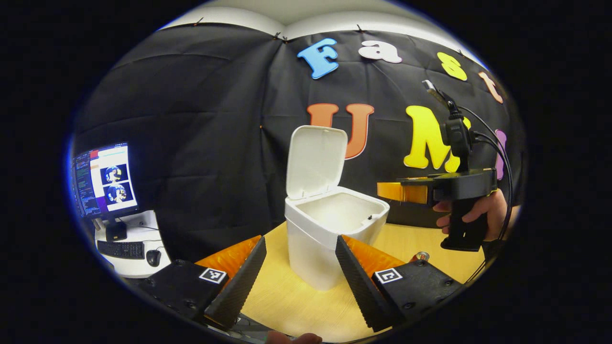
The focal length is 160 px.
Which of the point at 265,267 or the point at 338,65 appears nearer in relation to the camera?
the point at 265,267

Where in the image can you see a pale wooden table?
(292, 296)

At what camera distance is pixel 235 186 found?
0.78 m

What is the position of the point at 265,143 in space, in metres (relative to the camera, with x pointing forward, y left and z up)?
(0.820, 0.222, 0.209)

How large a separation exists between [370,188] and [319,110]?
485mm

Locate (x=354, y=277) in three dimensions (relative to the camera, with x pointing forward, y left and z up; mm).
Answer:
(83, -36, -83)

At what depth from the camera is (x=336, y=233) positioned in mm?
224

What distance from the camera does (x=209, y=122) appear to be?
0.60 metres

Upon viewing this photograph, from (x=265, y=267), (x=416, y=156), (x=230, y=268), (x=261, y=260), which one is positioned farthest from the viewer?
(x=416, y=156)

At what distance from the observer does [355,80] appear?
0.56m

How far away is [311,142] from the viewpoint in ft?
1.12

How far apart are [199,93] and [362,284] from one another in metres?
0.90

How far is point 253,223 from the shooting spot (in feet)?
2.95

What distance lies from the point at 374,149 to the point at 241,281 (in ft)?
2.17

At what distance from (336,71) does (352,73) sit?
86 millimetres

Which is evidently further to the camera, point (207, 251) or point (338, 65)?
point (207, 251)

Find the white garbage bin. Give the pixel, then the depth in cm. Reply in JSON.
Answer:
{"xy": [315, 239], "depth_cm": 26.6}

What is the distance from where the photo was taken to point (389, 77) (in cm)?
47.6

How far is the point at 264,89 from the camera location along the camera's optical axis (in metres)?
0.75
